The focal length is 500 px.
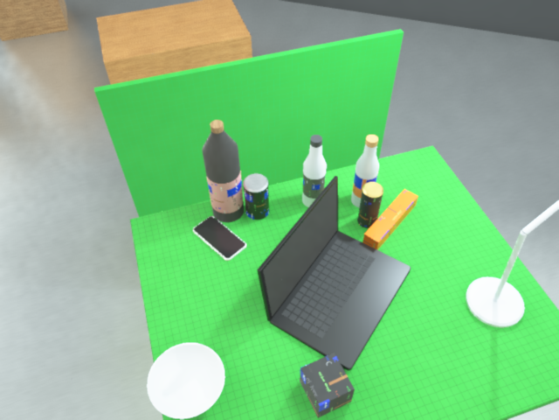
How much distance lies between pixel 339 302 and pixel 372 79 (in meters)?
0.846

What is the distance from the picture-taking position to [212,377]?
3.563ft

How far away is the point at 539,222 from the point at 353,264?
1.512 ft

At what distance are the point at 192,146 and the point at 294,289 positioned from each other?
26.89 inches

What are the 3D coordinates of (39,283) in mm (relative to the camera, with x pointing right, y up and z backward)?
(-1088, -331, -2277)

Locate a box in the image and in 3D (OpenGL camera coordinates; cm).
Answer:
(326,385), at (9.4, -35.3, -101.1)

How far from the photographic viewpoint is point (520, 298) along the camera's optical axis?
3.919 feet

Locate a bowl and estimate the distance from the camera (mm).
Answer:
(185, 381), 1089 mm

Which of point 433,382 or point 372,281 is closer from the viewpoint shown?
point 433,382

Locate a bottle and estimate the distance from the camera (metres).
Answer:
[314, 171], 1.302 metres

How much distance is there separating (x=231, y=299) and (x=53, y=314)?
1304 millimetres

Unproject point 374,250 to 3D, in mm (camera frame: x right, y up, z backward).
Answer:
(245, -105, -1297)

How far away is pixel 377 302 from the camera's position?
120.0 centimetres

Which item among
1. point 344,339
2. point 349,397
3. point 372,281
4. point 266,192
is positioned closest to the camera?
point 349,397

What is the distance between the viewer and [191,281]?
49.52 inches

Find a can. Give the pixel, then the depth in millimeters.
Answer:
(256, 196), 1303 millimeters

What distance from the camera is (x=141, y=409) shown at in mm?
1906

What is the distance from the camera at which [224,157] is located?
1.200 m

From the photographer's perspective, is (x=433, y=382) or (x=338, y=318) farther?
(x=338, y=318)

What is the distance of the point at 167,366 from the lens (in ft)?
3.587

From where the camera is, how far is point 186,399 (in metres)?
1.064
